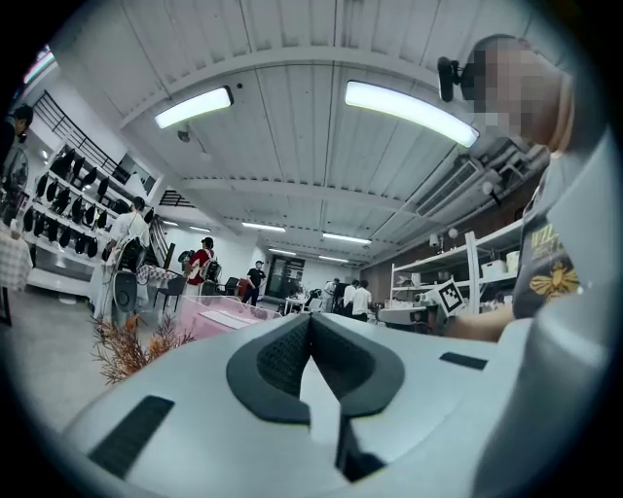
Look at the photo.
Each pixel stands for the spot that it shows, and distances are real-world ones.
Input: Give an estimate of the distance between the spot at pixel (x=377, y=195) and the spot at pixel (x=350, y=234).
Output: 1.85 m
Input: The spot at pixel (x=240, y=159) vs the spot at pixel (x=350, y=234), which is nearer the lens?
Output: The spot at pixel (x=240, y=159)
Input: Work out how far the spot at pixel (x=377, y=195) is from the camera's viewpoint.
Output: 2.35 m
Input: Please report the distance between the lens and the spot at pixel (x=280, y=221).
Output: 4.10 m
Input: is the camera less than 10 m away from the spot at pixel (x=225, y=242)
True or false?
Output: True
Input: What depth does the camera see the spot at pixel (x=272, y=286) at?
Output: 4.80 m
